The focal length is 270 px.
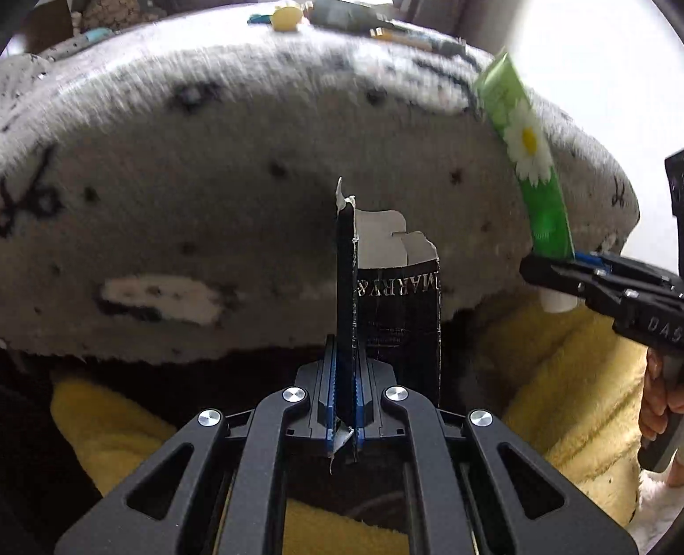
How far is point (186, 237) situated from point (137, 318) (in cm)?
9.0

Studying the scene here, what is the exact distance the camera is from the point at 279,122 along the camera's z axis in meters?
0.11

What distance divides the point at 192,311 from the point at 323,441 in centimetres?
14.1

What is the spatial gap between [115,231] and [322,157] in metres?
0.11

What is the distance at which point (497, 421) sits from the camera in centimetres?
6.1

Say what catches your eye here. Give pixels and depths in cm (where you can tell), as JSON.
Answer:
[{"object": "yellow cloth", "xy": [580, 364]}, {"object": "green tube", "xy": [529, 165], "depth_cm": 12.4}, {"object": "grey blanket", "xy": [213, 165], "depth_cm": 10.6}, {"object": "torn black carton", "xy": [390, 307], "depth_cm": 11.8}]

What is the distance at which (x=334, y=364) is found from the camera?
9.7cm

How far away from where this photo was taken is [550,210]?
11.8cm

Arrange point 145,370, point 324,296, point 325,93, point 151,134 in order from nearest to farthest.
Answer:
point 151,134 → point 325,93 → point 324,296 → point 145,370

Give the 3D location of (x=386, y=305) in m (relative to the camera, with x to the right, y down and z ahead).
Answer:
(0.019, 0.012, 0.119)

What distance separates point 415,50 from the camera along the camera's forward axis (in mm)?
164

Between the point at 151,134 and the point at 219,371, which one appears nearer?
the point at 151,134

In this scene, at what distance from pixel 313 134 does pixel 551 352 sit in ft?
1.28

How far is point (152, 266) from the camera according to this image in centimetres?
12.6

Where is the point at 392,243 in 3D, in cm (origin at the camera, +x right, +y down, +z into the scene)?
(2.4, -1.6, 12.6)

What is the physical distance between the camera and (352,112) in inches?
4.61

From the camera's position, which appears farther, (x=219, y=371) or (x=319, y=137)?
(x=219, y=371)

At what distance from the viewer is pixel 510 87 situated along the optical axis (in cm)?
11.2
